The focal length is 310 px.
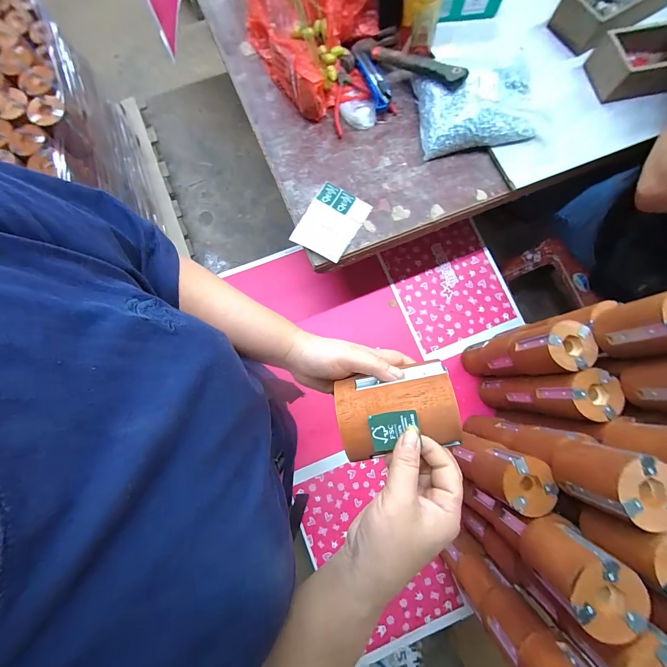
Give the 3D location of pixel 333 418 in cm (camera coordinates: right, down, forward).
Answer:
(0.1, 20.0, 72.6)

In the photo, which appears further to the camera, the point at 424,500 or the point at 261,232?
the point at 261,232

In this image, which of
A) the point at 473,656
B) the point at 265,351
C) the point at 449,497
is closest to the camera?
the point at 449,497

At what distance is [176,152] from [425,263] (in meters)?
1.208

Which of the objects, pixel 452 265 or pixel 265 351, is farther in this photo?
pixel 452 265

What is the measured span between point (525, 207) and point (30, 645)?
144.8 centimetres

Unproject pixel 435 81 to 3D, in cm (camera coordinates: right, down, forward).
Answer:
(19.2, -47.2, 58.0)

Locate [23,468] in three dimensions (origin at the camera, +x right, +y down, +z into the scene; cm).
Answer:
(-11.3, 4.9, 11.2)

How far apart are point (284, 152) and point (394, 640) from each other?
3.386 ft

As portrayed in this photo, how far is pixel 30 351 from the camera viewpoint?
12.8cm

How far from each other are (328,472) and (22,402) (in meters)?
0.674

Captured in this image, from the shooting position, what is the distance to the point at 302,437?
725 millimetres

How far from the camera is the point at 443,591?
674 millimetres

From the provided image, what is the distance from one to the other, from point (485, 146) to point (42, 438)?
0.761 meters

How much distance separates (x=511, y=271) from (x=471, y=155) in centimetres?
57.9

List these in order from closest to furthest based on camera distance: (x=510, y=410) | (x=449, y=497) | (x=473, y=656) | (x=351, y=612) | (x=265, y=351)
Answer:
(x=351, y=612)
(x=449, y=497)
(x=265, y=351)
(x=510, y=410)
(x=473, y=656)

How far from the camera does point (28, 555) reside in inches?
4.14

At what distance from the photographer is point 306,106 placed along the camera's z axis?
59.4 cm

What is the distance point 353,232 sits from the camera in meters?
0.570

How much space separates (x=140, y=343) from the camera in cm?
17.1

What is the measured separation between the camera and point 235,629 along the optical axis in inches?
6.26

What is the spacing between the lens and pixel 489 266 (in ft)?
2.689

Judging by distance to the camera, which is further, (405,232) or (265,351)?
(405,232)
